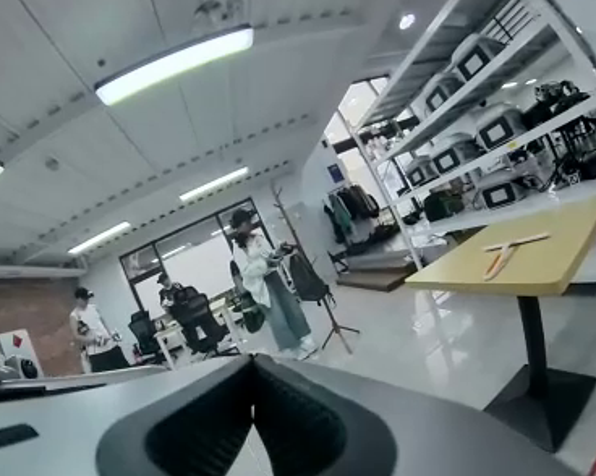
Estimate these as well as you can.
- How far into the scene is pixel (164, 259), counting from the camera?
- That's 419.6 centimetres.
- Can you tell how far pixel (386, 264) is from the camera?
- About 374.0 centimetres from the camera.
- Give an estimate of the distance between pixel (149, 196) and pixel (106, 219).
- About 78.6 centimetres apart.
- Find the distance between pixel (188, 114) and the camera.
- 234.2 centimetres or so.
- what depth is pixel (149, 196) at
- Roughly 329.2 centimetres from the viewpoint.
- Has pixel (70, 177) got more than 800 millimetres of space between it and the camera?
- Yes.
